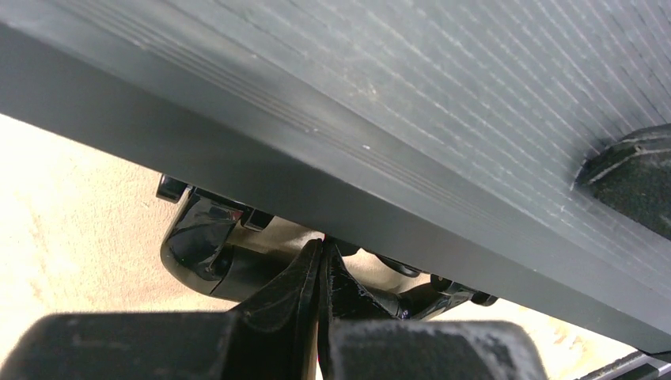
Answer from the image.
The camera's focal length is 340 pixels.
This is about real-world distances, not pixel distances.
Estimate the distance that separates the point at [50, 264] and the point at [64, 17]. Roughly 13.1 cm
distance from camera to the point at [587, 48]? Roughly 6.2 cm
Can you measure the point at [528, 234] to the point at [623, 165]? Roughly 2.3 cm
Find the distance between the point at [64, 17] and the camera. Roughly 3.2 cm
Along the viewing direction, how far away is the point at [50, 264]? Roughly 12.6 cm
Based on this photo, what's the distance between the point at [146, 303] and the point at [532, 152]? Roughly 15.3 cm
